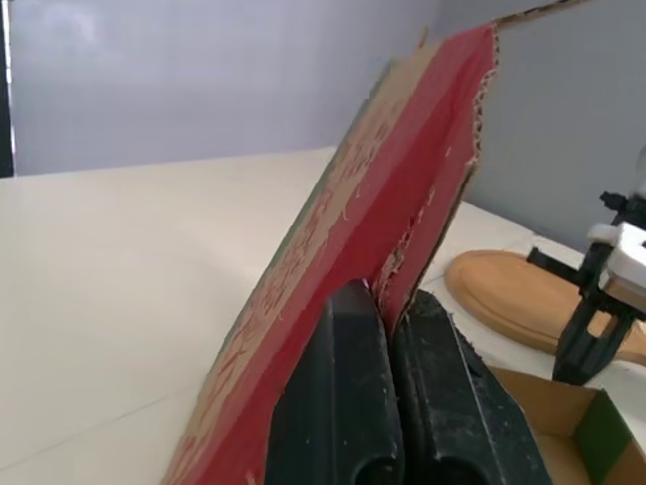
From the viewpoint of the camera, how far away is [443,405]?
0.205 feet

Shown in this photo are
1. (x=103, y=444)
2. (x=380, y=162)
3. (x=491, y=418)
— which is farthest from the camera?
(x=103, y=444)

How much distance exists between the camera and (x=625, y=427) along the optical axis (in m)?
0.297

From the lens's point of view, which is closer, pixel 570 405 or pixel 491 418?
pixel 491 418

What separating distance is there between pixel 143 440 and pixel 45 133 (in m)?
0.536

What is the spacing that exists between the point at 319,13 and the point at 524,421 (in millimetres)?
864

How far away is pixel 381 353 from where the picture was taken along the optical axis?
0.068 m

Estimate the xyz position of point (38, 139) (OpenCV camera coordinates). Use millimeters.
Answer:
(-369, -134, 681)

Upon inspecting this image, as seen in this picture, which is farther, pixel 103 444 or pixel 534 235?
pixel 534 235

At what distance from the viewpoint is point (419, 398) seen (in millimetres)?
63

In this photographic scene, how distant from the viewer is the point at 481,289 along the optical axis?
50.8 cm

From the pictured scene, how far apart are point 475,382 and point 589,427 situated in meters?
0.316

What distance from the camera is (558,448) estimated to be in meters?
0.332

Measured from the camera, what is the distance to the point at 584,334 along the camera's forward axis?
0.336 metres

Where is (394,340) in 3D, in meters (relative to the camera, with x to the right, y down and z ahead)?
(0.010, 0.014, 0.073)

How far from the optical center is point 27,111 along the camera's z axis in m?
0.661

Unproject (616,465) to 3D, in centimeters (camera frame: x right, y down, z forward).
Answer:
(17.0, 13.0, 29.7)

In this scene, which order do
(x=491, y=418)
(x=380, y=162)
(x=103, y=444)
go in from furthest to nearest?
(x=103, y=444) → (x=380, y=162) → (x=491, y=418)

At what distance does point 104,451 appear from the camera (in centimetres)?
27.8

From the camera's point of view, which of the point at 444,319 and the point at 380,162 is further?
the point at 380,162

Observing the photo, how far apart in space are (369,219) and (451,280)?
0.430m

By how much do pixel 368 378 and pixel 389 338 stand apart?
0.011 metres

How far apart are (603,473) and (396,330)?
0.306 meters
